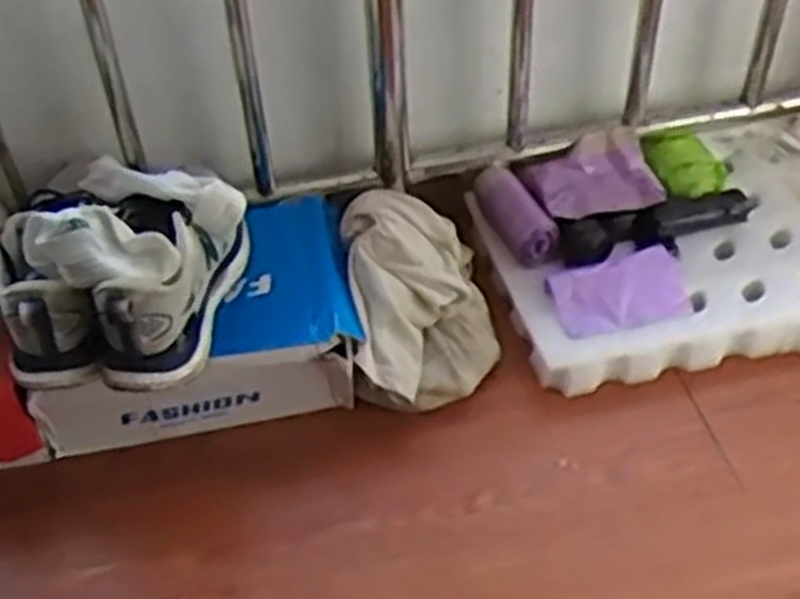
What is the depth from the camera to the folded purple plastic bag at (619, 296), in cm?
101.6
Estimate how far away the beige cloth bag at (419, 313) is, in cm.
102.9
